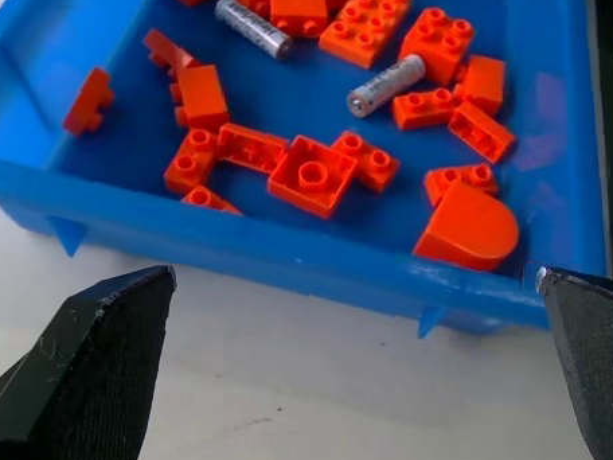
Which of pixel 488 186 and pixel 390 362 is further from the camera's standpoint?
pixel 488 186

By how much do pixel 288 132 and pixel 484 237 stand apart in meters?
0.103

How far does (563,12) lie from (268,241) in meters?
0.174

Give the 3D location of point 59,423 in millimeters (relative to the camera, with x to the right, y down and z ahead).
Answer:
(-28, 22, 60)

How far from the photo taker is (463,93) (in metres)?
0.262

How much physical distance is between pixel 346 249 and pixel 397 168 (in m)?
0.083

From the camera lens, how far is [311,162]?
0.235m

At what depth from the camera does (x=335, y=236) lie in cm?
22.3

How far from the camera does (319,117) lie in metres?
0.256

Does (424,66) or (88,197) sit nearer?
(88,197)

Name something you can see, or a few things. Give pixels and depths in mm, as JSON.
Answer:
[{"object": "blue bin", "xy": [282, 264], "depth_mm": 164}]

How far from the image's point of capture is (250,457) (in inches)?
7.15

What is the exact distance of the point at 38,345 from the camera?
0.220ft

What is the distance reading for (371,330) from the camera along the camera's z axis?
209mm

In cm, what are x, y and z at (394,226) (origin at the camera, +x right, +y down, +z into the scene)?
(3.8, -0.1, 22.9)

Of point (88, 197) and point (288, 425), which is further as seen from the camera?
point (288, 425)

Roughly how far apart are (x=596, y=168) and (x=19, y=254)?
8.71 inches

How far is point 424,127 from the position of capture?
0.851 feet
